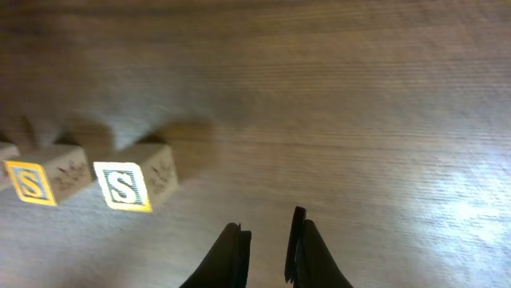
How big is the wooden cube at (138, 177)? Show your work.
Physical size ~ 4.2 cm
Edges: (128, 147), (150, 211)
Size in pixels = sqrt((150 - 128)**2 + (211 - 147)**2) = 68 px
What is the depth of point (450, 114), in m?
0.119
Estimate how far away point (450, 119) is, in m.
0.120
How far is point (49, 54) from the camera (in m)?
0.165
